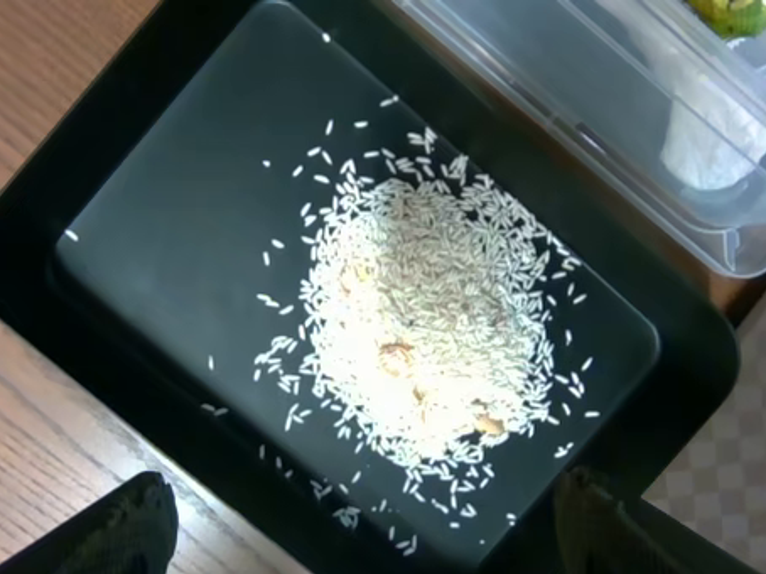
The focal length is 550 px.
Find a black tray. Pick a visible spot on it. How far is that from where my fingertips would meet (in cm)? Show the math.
Where the fingertips would meet: pixel (356, 499), depth ≈ 9.5 cm
Black tray: pixel (127, 294), depth ≈ 24.8 cm
Ahead = object depth - fingertip depth = 24.8 - 9.5 = 15.3 cm
Right of the fingertips ≈ -10.6 cm
Down from the fingertips ≈ -3.8 cm
Distance = √(ahead² + right² + down²) = √(15.3² + (-10.6)² + (-3.8)²) = 19.0 cm
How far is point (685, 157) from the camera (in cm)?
23.1
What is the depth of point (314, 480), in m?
0.255
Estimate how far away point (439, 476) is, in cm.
25.7
